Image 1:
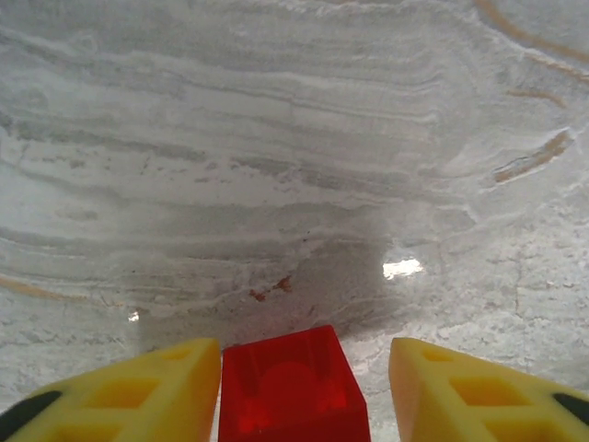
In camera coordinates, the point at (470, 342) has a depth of 11 cm.
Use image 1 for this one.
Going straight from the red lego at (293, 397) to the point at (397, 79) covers 8 cm.
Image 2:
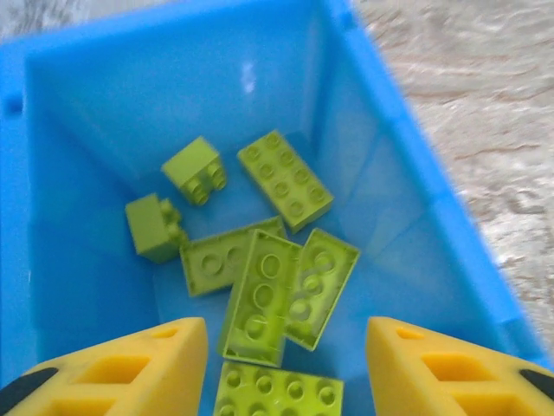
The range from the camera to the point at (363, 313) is 20 cm.
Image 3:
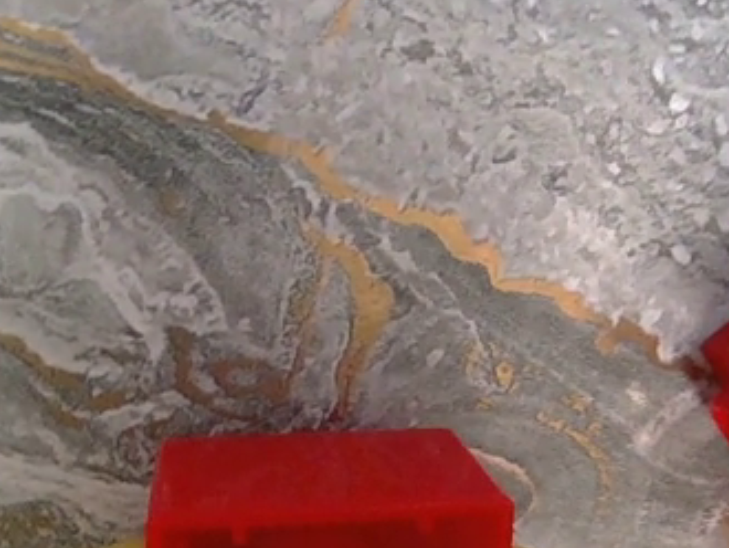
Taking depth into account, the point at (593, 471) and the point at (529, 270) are 3 cm apart.
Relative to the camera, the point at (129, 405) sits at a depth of 9 cm.
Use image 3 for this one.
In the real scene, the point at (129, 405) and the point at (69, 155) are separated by 3 cm, point to point.
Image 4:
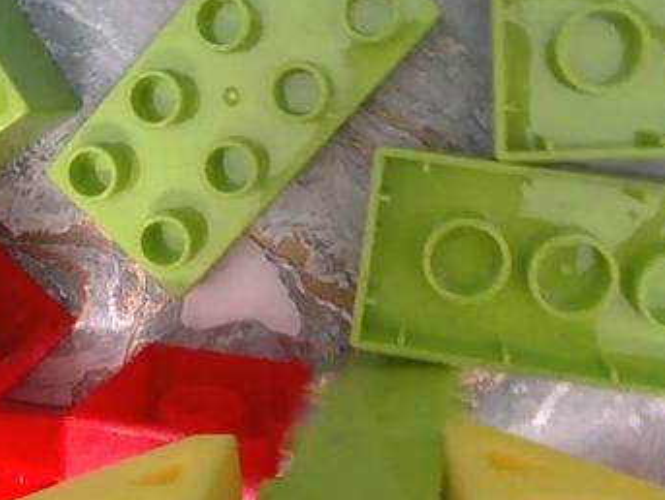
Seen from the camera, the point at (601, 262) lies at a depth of 12 cm.
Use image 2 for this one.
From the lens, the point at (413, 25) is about 30 cm away.
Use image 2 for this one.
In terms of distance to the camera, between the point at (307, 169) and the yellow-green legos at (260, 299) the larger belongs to the point at (307, 169).
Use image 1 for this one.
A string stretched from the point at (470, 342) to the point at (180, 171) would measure 10 cm.
